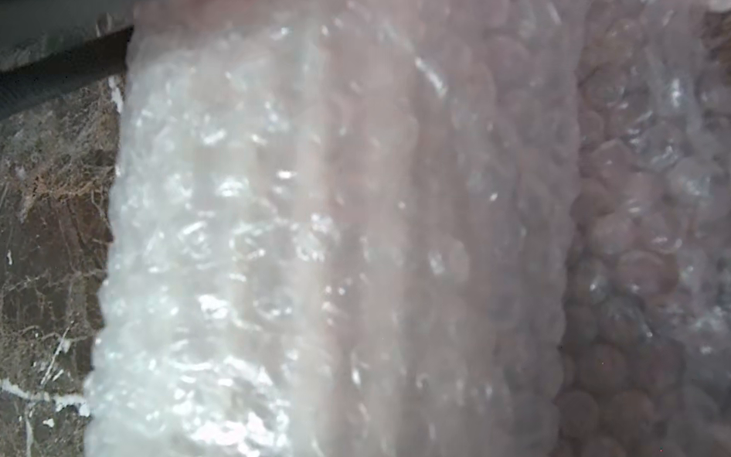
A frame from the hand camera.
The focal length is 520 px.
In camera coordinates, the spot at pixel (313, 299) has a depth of 7.0 centimetres.
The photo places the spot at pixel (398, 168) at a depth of 7.5 centimetres.
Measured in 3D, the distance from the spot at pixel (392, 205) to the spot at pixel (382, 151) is 0.7 centimetres.
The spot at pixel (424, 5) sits 8.1 centimetres from the camera.
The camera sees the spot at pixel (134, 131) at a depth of 8.3 centimetres.
